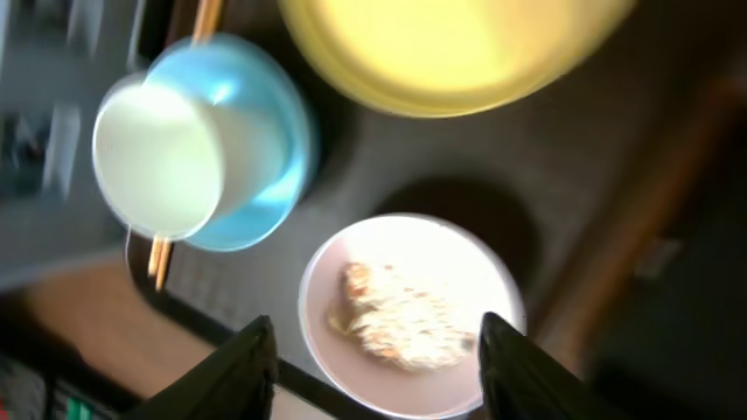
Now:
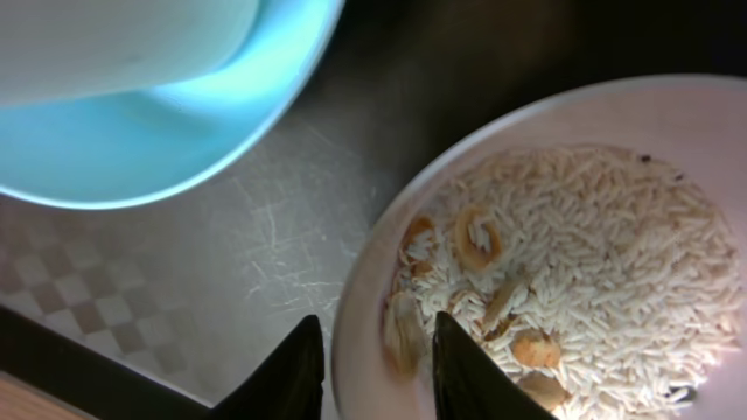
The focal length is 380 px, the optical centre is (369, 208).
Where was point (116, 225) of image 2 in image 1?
[224, 258]
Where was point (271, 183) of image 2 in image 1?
[292, 238]
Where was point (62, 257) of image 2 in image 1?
[200, 273]
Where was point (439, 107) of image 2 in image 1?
[363, 203]
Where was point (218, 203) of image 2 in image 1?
[270, 247]
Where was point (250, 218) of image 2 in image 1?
[284, 254]
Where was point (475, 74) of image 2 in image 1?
[376, 188]
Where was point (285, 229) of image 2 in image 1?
[299, 259]
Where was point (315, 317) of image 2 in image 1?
on the gripper
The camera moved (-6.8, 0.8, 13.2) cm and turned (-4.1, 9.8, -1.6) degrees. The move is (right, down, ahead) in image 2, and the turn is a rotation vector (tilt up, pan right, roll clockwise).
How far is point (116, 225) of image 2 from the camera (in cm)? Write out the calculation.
In image 1: (224, 258)
Lens distortion: small
With the camera's turn undone = (224, 258) rotated by (4.1, -9.8, 1.6) degrees = (144, 228)
Parallax in x = 144 - 116 = 28 px
Pixels from centre = 144 - 369 = -225 px
Depth = (focal length * move right - pixels from centre * move ahead) / parallax = (380 * (-6.8) - (-225) * 13.2) / 28 = (-2584 - (-2970)) / 28 = 386 / 28 = 13.8 cm
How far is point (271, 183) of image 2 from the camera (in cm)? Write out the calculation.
In image 1: (292, 238)
Lens distortion: small
With the camera's turn undone = (292, 238) rotated by (4.1, -9.8, 1.6) degrees = (221, 208)
Parallax in x = 221 - 271 = -50 px
Pixels from centre = 221 - 369 = -148 px
Depth = (focal length * move right - pixels from centre * move ahead) / parallax = (380 * (-6.8) - (-148) * 13.2) / (-50) = (-2584 - (-1953.6)) / (-50) = -630.4 / (-50) = 12.6 cm
